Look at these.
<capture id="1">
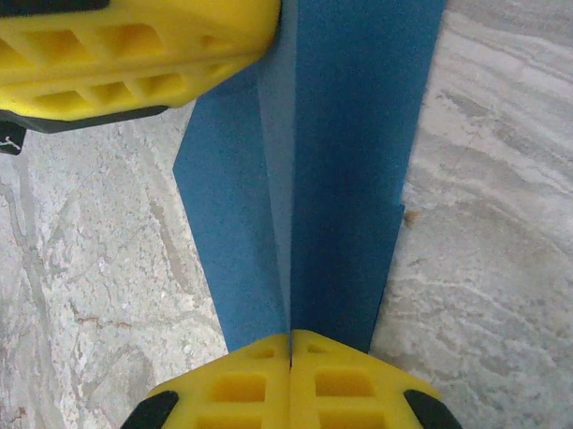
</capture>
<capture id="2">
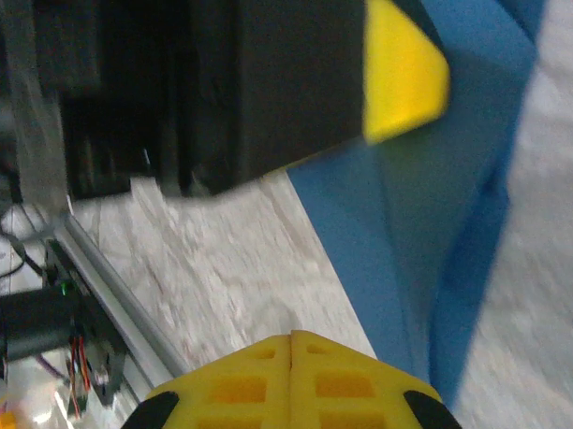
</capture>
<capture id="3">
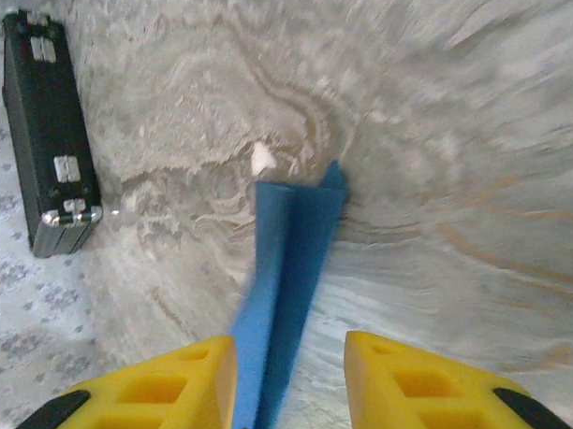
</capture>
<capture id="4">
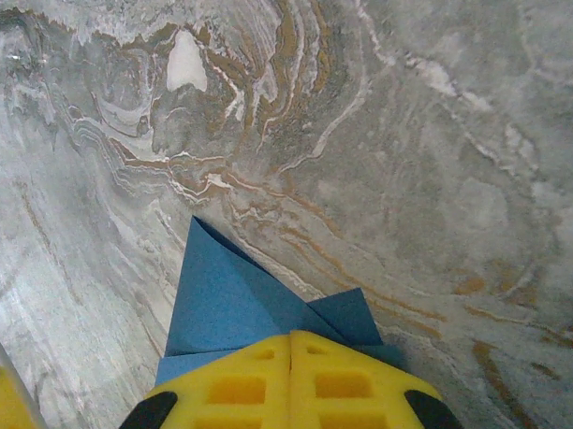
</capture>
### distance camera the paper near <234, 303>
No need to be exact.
About 11 cm.

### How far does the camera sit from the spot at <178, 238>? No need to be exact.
About 13 cm.

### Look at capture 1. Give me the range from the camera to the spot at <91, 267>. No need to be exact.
About 16 cm.

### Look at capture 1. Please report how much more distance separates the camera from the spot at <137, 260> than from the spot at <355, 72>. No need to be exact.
About 4 cm.

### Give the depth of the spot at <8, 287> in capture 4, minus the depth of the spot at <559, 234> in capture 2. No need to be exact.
25 cm.

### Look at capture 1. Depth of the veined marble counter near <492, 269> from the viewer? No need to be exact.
About 8 cm.

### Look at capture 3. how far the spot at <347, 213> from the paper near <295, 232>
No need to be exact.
About 3 cm.

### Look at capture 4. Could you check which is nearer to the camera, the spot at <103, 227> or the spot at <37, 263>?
The spot at <103, 227>.

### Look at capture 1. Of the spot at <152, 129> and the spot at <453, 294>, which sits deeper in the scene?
The spot at <152, 129>.

